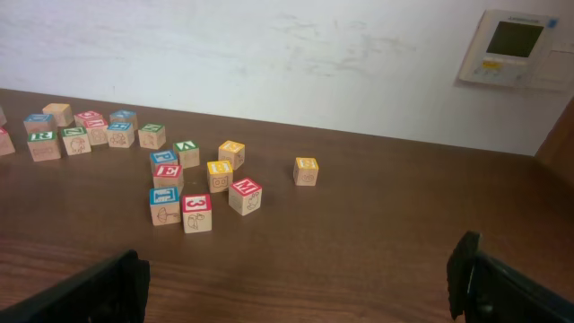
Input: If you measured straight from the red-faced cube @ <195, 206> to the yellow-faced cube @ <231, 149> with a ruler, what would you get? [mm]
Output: 138 mm
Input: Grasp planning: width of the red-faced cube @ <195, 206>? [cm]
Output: 2.9 cm
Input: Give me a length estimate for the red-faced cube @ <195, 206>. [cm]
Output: 4.1 cm
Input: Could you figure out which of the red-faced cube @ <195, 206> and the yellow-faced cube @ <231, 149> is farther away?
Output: the yellow-faced cube
